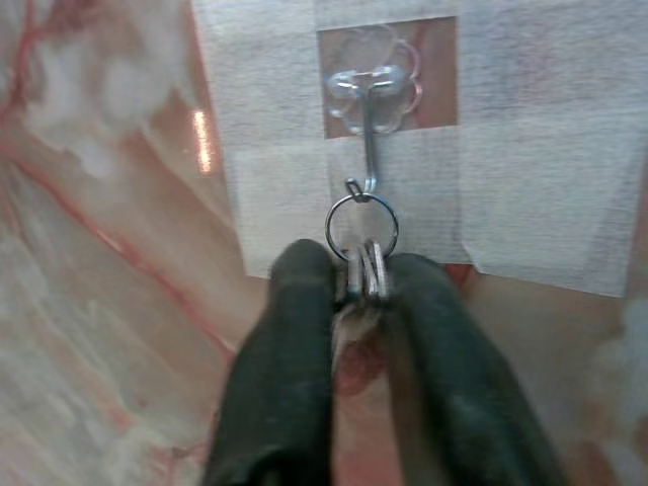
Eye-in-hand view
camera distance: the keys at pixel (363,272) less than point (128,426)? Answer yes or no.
Yes
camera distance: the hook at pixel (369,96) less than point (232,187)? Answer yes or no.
Yes
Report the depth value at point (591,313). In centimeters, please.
About 9.5 cm
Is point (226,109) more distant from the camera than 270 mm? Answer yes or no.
No
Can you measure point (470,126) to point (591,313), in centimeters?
About 5.2 cm
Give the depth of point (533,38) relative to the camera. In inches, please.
About 3.1 in
